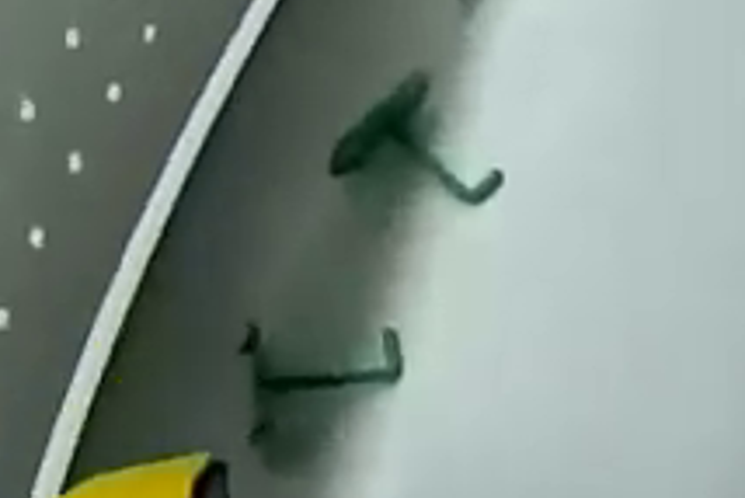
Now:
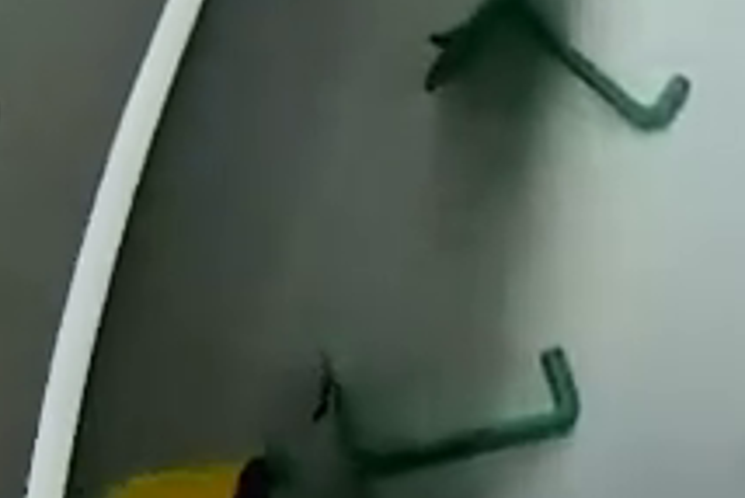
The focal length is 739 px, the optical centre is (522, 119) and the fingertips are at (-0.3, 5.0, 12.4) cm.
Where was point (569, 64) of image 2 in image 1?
[425, 164]
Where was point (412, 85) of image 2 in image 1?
[328, 174]
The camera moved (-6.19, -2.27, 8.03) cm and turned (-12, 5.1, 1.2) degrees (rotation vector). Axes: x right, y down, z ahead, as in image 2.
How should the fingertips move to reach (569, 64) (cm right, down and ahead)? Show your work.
In image 1: (425, 164)
Lens distortion: small
Corrected for the turn = (425, 164) rotated by (12, -5.1, -1.2) degrees = (355, 11)
Disparity in x = 355 − 569 = -214 px
Pixels from centre = 355 − 522 = -167 px
Depth = (focal length × move right − pixels from centre × move ahead) ÷ disparity = (739 × (-6.19) − (-167) × 8.03) ÷ (-214) = (-4574.41 − (-1341.01)) ÷ (-214) = -3233.4 ÷ (-214) = 15.1 cm
Right of the camera = (x − centre x) × depth ÷ focal length = (569 − 522) × 15.1 ÷ 739 = 1.0 cm
Down from the camera = (y − centre y) × depth ÷ focal length = (64 − 119) × 15.1 ÷ 739 = -1.1 cm
Offset = (right, down, depth) − fingertips = (1.0, -1.1, 15.1) − (-0.3, 5.0, 12.4) = (1.3, -6.1, 2.7) cm
Between the fingers? no
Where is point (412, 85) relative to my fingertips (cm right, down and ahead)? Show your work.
In image 1: (328, 174)
Lens distortion: small
Corrected for the turn = (328, 174) rotated by (12, -5.1, -1.2) degrees = (254, 23)
Disparity in x = 254 − 412 = -158 px
Pixels from centre = 254 − 522 = -268 px
Depth = (focal length × move right − pixels from centre × move ahead) ÷ disparity = (739 × (-6.19) − (-268) × 8.03) ÷ (-158) = (-4574.41 − (-2152.04)) ÷ (-158) = -2422.37 ÷ (-158) = 15.3 cm
Right of the camera = (x − centre x) × depth ÷ focal length = (412 − 522) × 15.3 ÷ 739 = -2.3 cm
Down from the camera = (y − centre y) × depth ÷ focal length = (85 − 119) × 15.3 ÷ 739 = -0.7 cm
Offset = (right, down, depth) − fingertips = (-2.3, -0.7, 15.3) − (-0.3, 5.0, 12.4) = (-2.0, -5.7, 2.9) cm
Between the fingers? no
